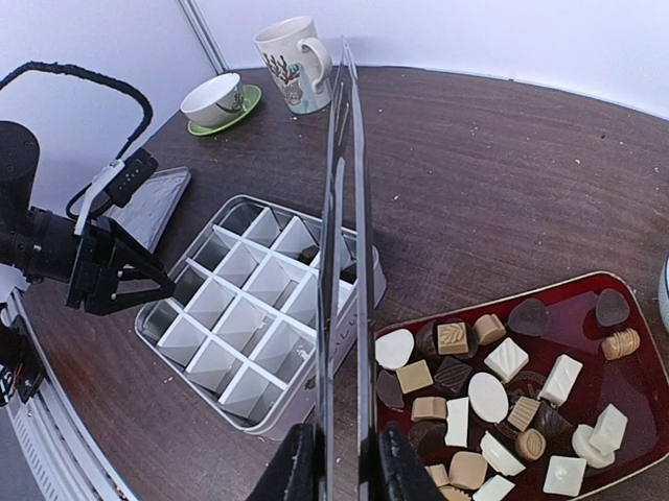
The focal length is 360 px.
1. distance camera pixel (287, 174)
~17.9in
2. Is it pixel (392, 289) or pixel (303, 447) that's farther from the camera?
pixel (392, 289)
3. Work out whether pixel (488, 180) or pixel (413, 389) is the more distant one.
pixel (488, 180)
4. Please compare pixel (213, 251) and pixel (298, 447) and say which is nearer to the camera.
pixel (298, 447)
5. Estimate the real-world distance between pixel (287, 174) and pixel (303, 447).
~16.1in
